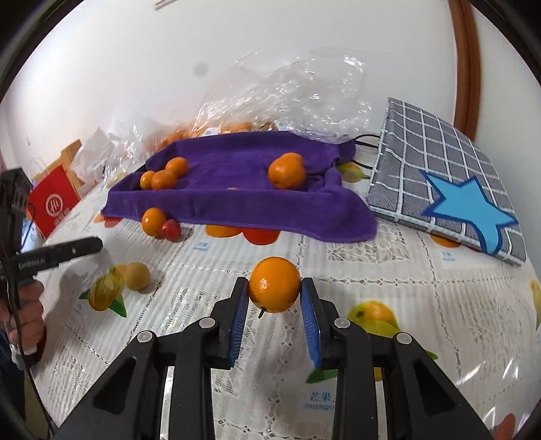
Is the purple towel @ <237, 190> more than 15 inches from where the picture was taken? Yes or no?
no
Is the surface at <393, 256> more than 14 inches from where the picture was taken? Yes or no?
no
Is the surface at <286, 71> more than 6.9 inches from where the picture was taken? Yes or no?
yes
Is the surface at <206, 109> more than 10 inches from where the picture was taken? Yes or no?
yes
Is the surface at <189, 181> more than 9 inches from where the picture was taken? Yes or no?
yes
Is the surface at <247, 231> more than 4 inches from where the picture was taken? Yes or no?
yes
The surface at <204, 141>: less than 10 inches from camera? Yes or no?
no
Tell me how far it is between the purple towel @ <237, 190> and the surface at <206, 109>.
15.4 inches
